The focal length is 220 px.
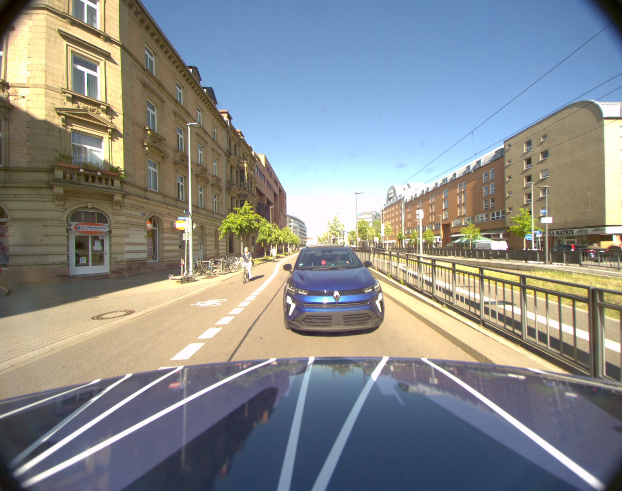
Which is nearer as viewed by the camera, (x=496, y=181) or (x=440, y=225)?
(x=496, y=181)

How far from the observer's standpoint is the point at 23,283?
31.9 feet

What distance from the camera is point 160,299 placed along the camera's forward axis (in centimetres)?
763

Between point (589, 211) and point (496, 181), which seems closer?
point (589, 211)

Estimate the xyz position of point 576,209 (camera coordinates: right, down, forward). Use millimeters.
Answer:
(33784, -4851, 27916)

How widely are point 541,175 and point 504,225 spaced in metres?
9.81

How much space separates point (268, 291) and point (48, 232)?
10.7 m

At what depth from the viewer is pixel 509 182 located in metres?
37.5

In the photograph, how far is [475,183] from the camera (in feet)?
151

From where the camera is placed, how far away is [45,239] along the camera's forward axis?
32.6 feet

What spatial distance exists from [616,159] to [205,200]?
45707 millimetres

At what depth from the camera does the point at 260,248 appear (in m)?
45.2

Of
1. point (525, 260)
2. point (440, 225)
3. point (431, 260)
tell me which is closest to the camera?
point (525, 260)

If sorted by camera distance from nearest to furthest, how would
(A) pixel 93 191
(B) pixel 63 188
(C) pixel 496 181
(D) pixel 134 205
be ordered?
(B) pixel 63 188
(A) pixel 93 191
(D) pixel 134 205
(C) pixel 496 181

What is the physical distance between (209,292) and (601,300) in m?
12.6

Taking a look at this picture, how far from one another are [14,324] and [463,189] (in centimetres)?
6322

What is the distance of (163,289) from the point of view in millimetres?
9367

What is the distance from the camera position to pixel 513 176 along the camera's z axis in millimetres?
36550

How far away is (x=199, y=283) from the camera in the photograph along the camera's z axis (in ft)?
35.3

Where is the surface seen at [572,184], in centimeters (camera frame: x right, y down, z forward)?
(3373, -828, 2826)

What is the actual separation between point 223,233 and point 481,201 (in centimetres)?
5003

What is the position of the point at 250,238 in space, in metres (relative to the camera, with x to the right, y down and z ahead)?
(-9.43, -1.39, 33.41)

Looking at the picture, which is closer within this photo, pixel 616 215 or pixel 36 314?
pixel 36 314
